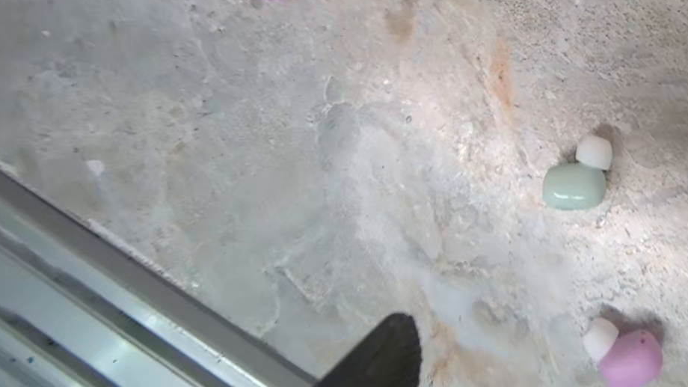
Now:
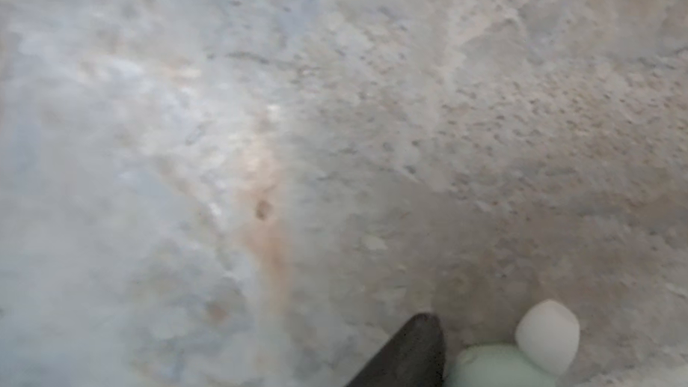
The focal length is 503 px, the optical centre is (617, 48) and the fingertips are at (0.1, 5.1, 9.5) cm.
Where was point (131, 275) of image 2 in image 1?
[453, 104]
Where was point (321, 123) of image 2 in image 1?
[523, 30]
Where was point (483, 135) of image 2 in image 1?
[599, 34]
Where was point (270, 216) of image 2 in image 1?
[503, 78]
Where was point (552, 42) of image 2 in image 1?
out of view
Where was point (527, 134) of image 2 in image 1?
[623, 33]
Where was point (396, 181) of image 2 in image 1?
[558, 61]
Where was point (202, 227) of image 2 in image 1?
[477, 82]
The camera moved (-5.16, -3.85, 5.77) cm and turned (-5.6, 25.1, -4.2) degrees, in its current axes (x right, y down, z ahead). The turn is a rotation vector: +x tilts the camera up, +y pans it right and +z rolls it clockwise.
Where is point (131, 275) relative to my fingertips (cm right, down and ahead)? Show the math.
Same point in image 1: (453, 104)
Lens distortion: small
With the camera's turn undone = (453, 104) rotated by (5.6, -25.1, 4.2) degrees = (144, 38)
Parallax in y = 38 - 275 = -237 px
Pixels from centre = 38 - 48 = -10 px
Depth = (focal length * move down - pixels from centre * move ahead) / parallax = (503 * (-3.85) - (-10) * 5.77) / (-237) = (-1936.55 - (-57.7)) / (-237) = -1878.85 / (-237) = 7.9 cm
Right of the camera ≈ -7.7 cm
Down from the camera ≈ 3.3 cm
From the fingertips = (right, down, depth) - fingertips = (-7.7, 3.3, 7.9) - (0.1, 5.1, 9.5) = (-7.8, -1.8, -1.6) cm
Is that point where the fingertips would close? no
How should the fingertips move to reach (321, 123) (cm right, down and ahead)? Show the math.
Same point in image 1: (523, 30)
Lens distortion: small
With the camera's turn undone = (523, 30) rotated by (5.6, -25.1, 4.2) degrees = (257, -47)
Parallax in y = -47 - 123 = -170 px
Pixels from centre = -47 - 48 = -95 px
Depth = (focal length * move down - pixels from centre * move ahead) / parallax = (503 * (-3.85) - (-95) * 5.77) / (-170) = (-1936.55 - (-548.15)) / (-170) = -1388.4 / (-170) = 8.2 cm
Right of the camera = (x - centre x) * depth / focal length = (321 - 617) * 8.2 / 503 = -4.8 cm
Down from the camera = (y - centre y) * depth / focal length = (123 - 48) * 8.2 / 503 = 1.2 cm
From the fingertips = (right, down, depth) - fingertips = (-4.8, 1.2, 8.2) - (0.1, 5.1, 9.5) = (-4.9, -3.9, -1.3) cm
Is that point where the fingertips would close? no
